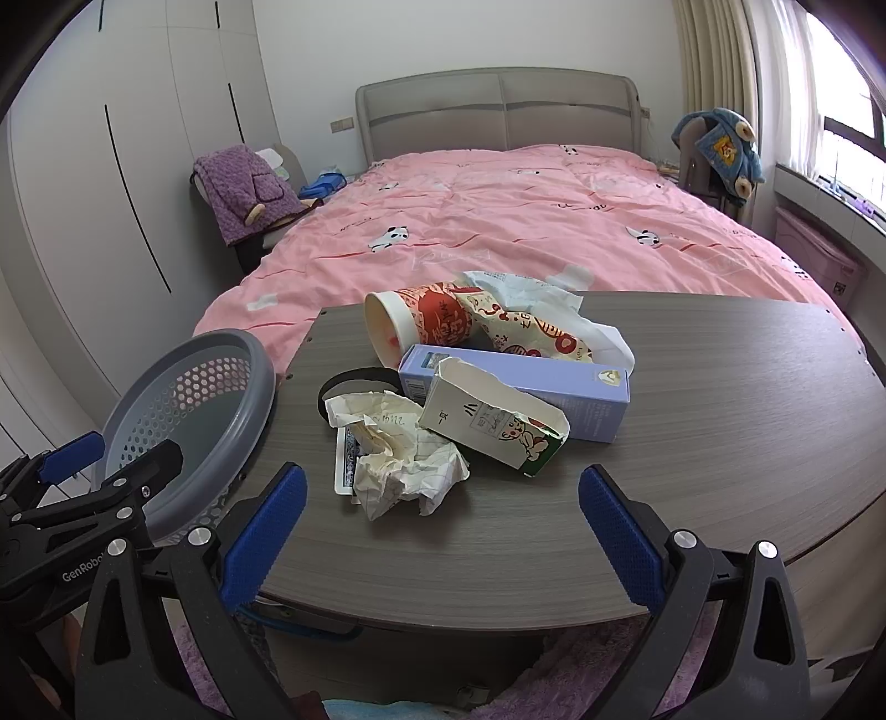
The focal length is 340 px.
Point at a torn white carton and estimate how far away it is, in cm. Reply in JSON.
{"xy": [498, 426], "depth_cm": 18.7}
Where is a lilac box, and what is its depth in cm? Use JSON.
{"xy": [554, 393], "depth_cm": 19.6}
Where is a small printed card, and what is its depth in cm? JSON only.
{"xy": [344, 462], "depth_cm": 21.1}
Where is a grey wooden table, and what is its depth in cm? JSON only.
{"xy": [720, 443], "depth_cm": 18.8}
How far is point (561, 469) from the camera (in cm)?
20.4
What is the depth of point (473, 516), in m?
0.191
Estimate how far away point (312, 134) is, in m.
1.924
